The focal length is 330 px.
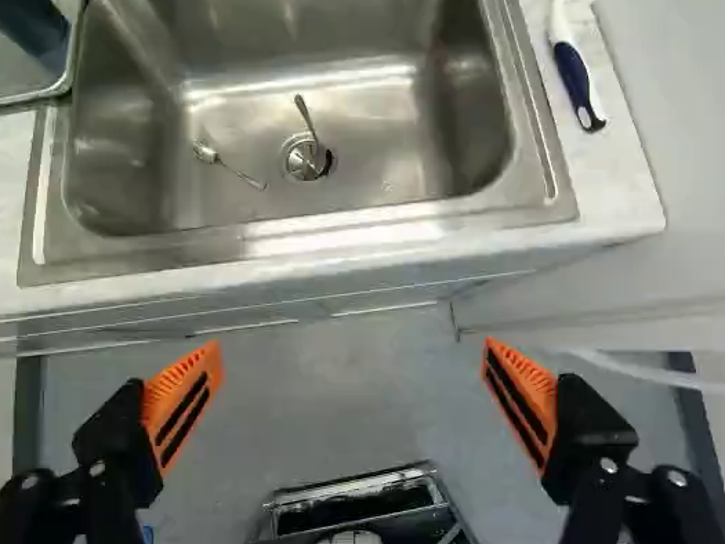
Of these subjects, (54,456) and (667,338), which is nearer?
(667,338)

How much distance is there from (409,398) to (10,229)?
43.70 inches

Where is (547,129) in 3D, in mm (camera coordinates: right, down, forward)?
(213, -165, 388)

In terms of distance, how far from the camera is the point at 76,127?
398mm

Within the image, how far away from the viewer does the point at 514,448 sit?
1.15m

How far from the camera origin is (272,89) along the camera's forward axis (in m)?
0.63

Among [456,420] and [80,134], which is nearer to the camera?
[80,134]

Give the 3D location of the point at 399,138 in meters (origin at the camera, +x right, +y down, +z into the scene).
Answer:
(0.069, -0.249, 0.621)

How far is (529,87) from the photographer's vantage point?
39.7 centimetres

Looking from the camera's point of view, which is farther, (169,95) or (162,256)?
(169,95)

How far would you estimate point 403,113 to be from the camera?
62.7 cm

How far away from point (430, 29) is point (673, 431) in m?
1.51

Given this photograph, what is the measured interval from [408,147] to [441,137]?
2.39 inches

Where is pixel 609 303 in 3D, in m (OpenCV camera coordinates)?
(0.337, 0.043, 0.463)

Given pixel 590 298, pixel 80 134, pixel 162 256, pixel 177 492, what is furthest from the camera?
pixel 177 492

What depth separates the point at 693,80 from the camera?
0.32m

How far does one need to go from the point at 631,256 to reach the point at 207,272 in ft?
1.66

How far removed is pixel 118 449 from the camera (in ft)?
0.34

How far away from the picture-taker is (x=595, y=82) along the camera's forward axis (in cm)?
39.7

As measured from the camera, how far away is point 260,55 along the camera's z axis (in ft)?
1.95

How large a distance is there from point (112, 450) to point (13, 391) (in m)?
1.50

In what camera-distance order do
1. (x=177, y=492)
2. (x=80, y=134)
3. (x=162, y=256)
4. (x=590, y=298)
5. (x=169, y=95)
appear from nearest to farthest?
(x=162, y=256) < (x=80, y=134) < (x=590, y=298) < (x=169, y=95) < (x=177, y=492)

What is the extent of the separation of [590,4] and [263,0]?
0.46 metres
